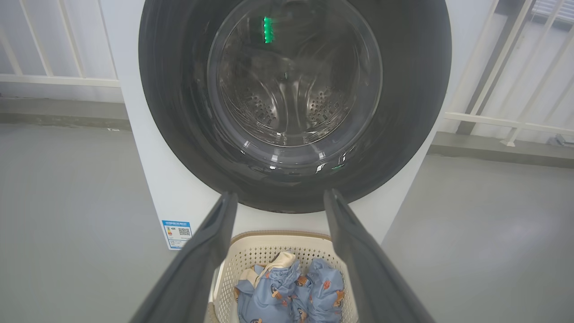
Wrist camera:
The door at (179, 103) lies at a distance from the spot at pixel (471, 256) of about 0.89 metres.
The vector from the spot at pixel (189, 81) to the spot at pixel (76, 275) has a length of 0.55 metres.
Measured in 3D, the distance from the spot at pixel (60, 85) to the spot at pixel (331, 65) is 1.53 metres.
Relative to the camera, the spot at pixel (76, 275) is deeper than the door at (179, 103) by 0.14 metres.
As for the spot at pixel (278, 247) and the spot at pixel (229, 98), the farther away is the spot at pixel (278, 247).
